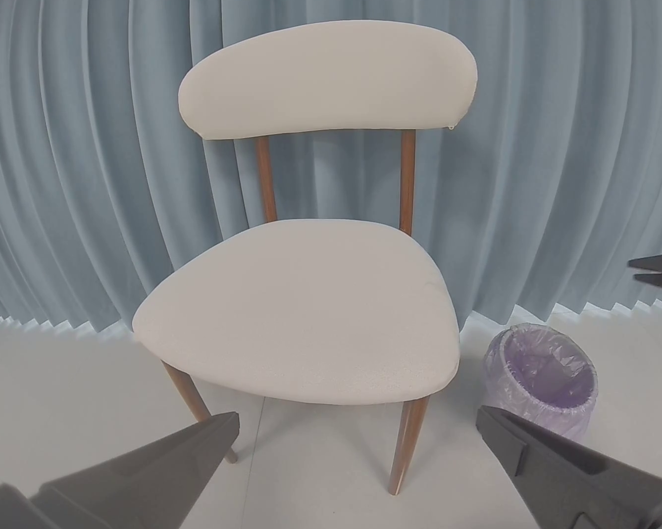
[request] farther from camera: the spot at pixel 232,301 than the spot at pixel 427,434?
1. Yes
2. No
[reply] 2. No
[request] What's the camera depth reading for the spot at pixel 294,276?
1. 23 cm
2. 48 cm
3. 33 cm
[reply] 3. 33 cm
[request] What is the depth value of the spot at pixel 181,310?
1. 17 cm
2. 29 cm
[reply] 2. 29 cm
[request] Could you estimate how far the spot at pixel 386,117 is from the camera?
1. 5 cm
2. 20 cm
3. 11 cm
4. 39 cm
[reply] 4. 39 cm
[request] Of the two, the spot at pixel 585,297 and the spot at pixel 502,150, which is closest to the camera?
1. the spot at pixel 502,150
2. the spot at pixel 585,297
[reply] 1. the spot at pixel 502,150
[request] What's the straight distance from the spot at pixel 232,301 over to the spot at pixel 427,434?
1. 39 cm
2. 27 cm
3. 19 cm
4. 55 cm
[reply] 4. 55 cm
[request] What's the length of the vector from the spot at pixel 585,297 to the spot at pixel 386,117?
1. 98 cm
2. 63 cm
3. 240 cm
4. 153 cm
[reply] 1. 98 cm
